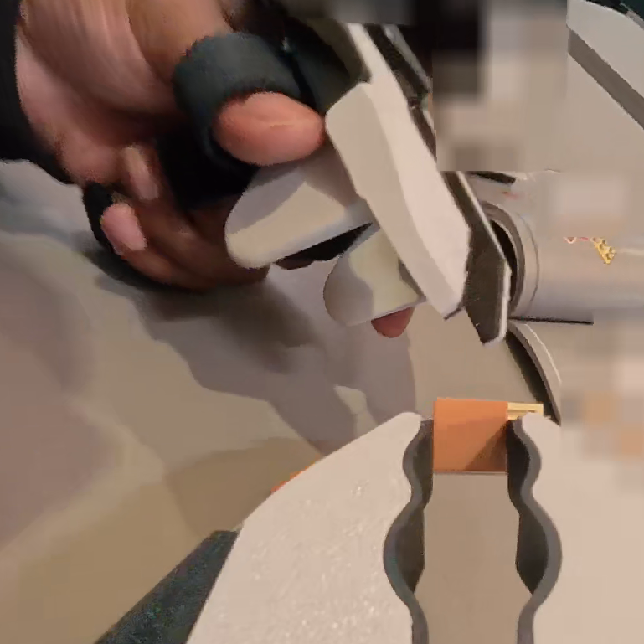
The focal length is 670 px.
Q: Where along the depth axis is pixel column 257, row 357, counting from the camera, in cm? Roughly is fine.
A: 26 cm
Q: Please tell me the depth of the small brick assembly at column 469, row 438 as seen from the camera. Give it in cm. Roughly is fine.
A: 14 cm
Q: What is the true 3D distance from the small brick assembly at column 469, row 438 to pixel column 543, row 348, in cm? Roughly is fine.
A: 15 cm
